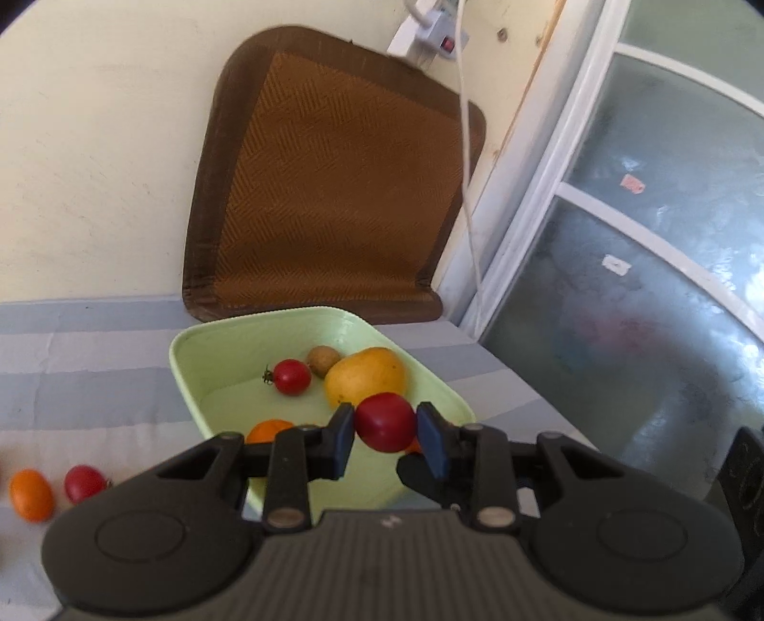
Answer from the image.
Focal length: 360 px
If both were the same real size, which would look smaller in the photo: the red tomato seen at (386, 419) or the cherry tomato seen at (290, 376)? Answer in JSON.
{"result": "the cherry tomato"}
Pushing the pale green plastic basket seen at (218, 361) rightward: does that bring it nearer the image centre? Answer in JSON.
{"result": "yes"}
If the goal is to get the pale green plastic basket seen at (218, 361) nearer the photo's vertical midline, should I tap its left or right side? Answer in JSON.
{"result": "left"}
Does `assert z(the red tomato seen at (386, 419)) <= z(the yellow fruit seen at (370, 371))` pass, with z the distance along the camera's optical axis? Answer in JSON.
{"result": "yes"}
